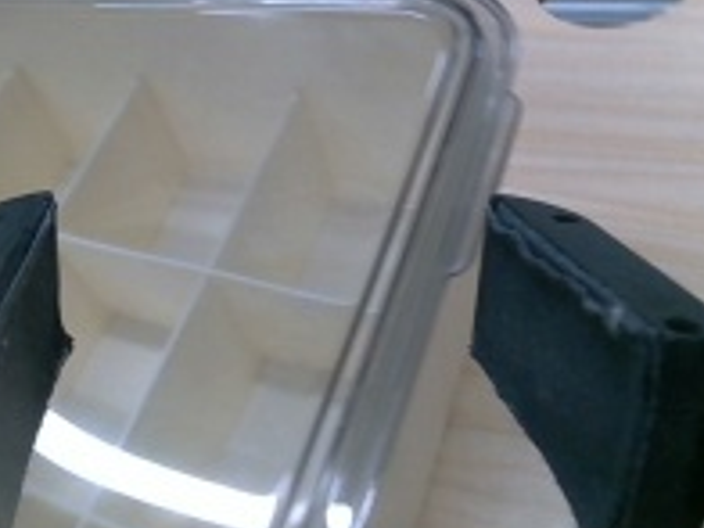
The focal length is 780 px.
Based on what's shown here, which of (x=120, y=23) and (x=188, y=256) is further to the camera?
(x=188, y=256)

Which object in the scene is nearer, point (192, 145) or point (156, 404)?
point (156, 404)

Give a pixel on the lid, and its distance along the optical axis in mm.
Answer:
(159, 131), 251 mm

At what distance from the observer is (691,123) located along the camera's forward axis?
0.817 feet

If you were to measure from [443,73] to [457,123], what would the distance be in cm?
1.6

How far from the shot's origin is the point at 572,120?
0.848 ft

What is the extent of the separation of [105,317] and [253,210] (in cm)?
7.0

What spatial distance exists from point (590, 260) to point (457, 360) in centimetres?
12.5

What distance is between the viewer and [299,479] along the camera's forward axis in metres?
0.128

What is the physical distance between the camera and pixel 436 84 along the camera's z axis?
6.61 inches

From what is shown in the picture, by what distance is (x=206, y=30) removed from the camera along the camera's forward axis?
21.3 cm

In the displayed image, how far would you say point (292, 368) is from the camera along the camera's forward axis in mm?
228

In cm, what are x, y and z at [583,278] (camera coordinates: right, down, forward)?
(2.2, 0.1, 8.4)

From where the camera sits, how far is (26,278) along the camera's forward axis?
80 mm

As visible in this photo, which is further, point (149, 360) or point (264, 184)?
point (149, 360)

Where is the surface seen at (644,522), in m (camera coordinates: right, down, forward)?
(0.026, 0.023, 0.079)

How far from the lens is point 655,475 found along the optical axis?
0.254 feet

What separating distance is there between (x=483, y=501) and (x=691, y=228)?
0.094m
